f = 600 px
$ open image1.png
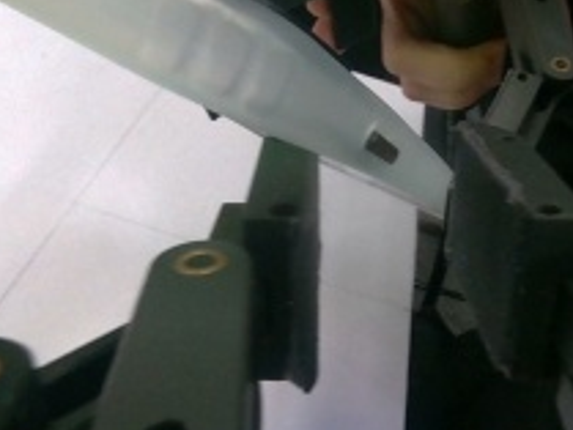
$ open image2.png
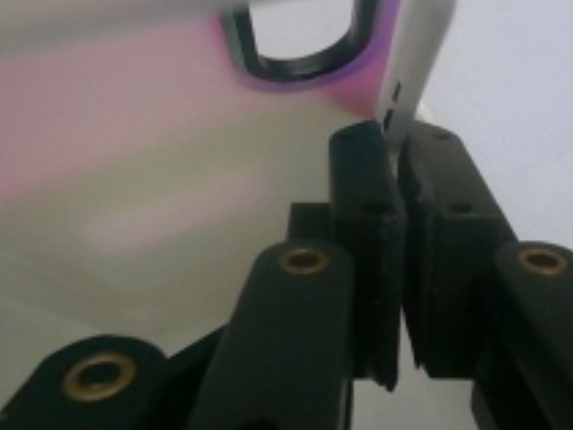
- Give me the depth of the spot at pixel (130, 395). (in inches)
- 2.4 inches.
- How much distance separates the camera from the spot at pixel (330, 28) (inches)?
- 8.5 inches.
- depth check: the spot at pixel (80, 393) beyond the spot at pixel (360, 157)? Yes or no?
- No.
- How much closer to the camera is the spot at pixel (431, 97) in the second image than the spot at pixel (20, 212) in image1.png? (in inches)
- 5.1 inches.
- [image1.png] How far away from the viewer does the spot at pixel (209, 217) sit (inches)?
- 14.3 inches.
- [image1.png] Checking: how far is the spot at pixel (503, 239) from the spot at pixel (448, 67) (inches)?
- 6.3 inches.
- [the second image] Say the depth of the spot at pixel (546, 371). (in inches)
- 2.4 inches.
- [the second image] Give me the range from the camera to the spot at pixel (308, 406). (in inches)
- 2.2 inches.
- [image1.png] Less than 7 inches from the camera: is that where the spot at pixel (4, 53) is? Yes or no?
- No.
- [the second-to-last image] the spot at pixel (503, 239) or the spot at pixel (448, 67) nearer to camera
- The spot at pixel (503, 239).
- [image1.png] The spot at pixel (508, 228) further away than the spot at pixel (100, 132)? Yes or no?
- No.
